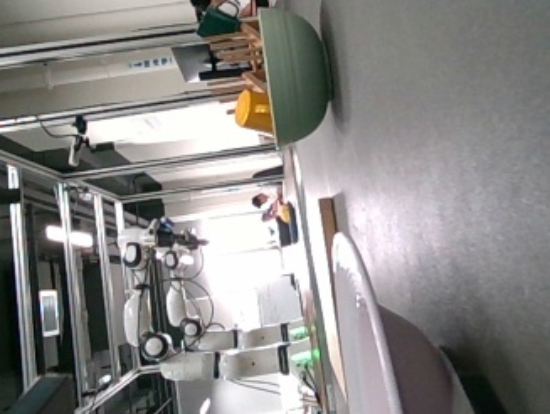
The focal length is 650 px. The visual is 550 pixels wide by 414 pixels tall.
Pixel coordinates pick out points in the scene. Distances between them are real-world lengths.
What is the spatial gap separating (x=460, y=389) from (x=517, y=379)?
5.7cm

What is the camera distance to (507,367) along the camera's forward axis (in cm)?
19.8

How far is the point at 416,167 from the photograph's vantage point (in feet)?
0.929

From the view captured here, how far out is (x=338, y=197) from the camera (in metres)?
0.641

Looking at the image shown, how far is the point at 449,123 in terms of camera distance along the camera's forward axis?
21.8cm

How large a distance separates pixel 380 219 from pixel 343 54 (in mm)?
136

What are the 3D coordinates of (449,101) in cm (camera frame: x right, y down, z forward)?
(5.9, -3.5, 21.5)

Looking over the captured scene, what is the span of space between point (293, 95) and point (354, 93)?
13.1cm

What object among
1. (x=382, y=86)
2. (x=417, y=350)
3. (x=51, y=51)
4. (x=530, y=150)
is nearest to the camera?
(x=530, y=150)

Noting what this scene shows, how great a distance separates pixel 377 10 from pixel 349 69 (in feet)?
0.435

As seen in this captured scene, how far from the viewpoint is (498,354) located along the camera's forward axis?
0.204 m

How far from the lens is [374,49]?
0.340 metres

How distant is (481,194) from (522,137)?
4.1 cm

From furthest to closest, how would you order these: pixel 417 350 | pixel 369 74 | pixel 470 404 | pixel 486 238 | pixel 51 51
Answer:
pixel 51 51 > pixel 369 74 > pixel 417 350 > pixel 486 238 > pixel 470 404

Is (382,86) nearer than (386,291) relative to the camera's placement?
Yes

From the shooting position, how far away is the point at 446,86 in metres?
0.216

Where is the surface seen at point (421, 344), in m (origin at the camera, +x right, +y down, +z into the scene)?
(0.053, 0.050, 0.238)

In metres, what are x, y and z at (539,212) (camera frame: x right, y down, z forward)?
(0.064, 0.001, 0.154)

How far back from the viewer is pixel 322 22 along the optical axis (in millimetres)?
581

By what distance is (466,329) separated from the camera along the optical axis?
0.239 meters

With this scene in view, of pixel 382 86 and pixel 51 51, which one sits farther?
pixel 51 51

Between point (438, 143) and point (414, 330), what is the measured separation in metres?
0.071
